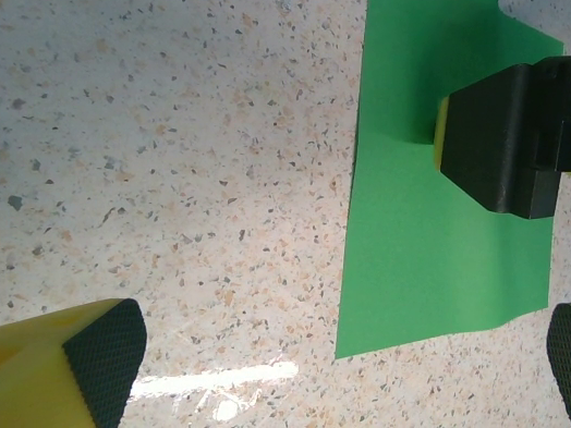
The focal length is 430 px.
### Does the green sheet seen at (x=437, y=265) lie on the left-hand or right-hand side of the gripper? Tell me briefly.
The answer is right.

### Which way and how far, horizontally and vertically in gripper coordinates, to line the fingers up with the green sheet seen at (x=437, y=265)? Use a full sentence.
It's 0.051 m right and 0.084 m down in the gripper's frame.

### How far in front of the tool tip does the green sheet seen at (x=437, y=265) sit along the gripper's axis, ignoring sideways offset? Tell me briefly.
Around 0.119 m forward.

